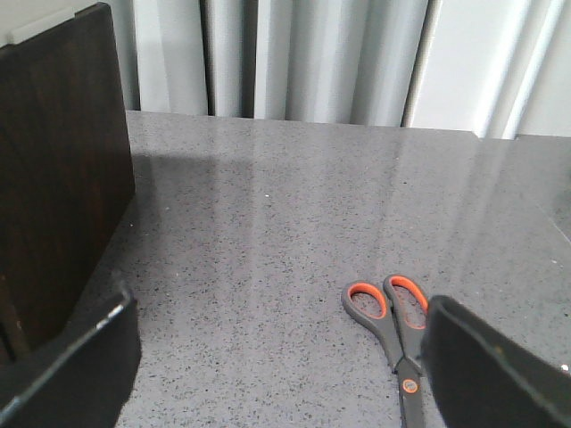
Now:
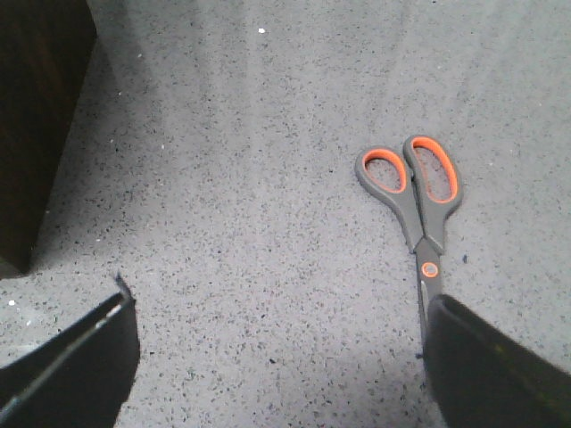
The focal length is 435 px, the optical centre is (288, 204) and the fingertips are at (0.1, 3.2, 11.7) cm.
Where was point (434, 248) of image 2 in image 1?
[414, 368]
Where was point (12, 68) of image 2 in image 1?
[74, 198]
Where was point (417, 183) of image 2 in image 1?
[396, 312]
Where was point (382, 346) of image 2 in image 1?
out of view
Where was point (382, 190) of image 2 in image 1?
[365, 316]
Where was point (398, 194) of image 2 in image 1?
[379, 320]
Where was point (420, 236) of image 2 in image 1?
[400, 356]
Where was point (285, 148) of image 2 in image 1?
[281, 280]
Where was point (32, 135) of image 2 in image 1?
[74, 253]
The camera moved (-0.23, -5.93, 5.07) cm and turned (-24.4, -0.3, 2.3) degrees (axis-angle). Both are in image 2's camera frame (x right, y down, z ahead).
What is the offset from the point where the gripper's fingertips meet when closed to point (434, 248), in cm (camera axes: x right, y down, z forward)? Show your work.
Match in image 1: (414, 368)
Lens distortion: small
Without the rotation = (414, 368) rotated by (24.4, 0.3, -2.3) degrees = (411, 171)
Disparity in y = 171 − 248 = -77 px
Pixels from centre = 171 − 204 = -33 px
Depth = (focal length × move down − pixels from centre × move ahead) / disparity = (435 × (-5.93) − (-33) × 5.07) / (-77) = (-2579.55 − (-167.31)) / (-77) = -2412.24 / (-77) = 31.3 cm
Right of the camera = (x − centre x) × depth / focal length = (434 − 288) × 31.3 / 435 = 10.5 cm
Down from the camera = (y − centre y) × depth / focal length = (248 − 204) × 31.3 / 435 = 3.2 cm
From the fingertips = (right, down, depth) − fingertips = (10.5, 3.2, 31.3) − (0.1, 3.2, 11.7) = (10.4, 0.0, 19.6) cm
Between the fingers? no
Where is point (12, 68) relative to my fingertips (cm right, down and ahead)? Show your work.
Match in image 1: (74, 198)
Lens distortion: small
Without the rotation = (74, 198) rotated by (24.4, 0.3, -2.3) degrees = (52, 10)
Disparity in y = 10 − 68 = -58 px
Pixels from centre = 10 − 204 = -194 px
Depth = (focal length × move down − pixels from centre × move ahead) / disparity = (435 × (-5.93) − (-194) × 5.07) / (-58) = (-2579.55 − (-983.58)) / (-58) = -1595.97 / (-58) = 27.5 cm
Right of the camera ≈ -17.2 cm
Down from the camera ≈ -8.6 cm
From the fingertips = (right, down, depth) − fingertips = (-17.2, -8.6, 27.5) − (0.1, 3.2, 11.7) = (-17.3, -11.8, 15.8) cm
Between the fingers? no
